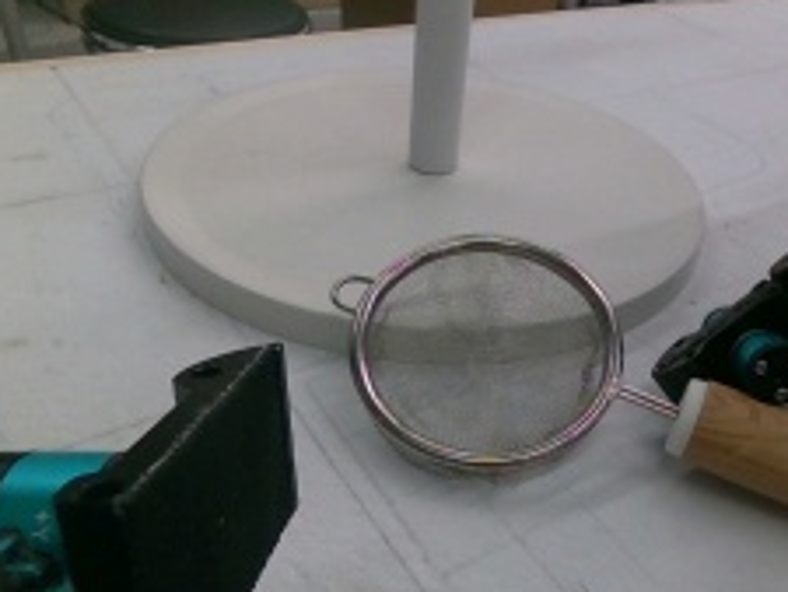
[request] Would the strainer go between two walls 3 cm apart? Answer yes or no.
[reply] no
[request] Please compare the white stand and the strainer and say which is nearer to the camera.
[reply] the strainer
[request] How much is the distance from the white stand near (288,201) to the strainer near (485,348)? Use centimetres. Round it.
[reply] 10 cm
